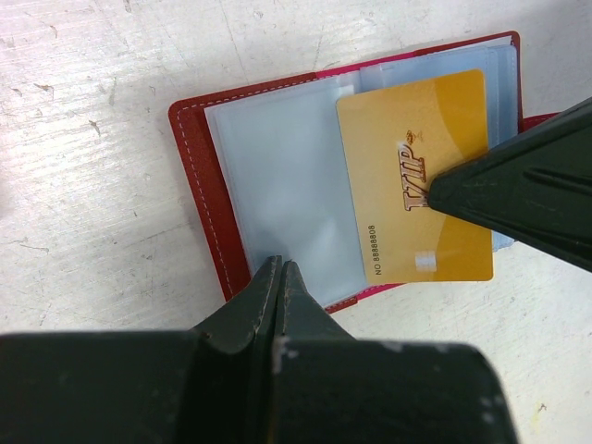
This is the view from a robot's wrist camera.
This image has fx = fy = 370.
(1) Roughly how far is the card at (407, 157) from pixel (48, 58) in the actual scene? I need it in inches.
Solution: Roughly 5.1 inches.
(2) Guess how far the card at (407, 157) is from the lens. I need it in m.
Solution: Close to 0.145 metres.
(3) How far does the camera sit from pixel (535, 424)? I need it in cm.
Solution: It's 25.3 centimetres away.
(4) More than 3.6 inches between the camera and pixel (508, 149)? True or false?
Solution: true
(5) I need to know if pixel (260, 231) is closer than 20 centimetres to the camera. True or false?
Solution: true
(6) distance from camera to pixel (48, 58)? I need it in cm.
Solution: The camera is 11.3 centimetres from pixel (48, 58).
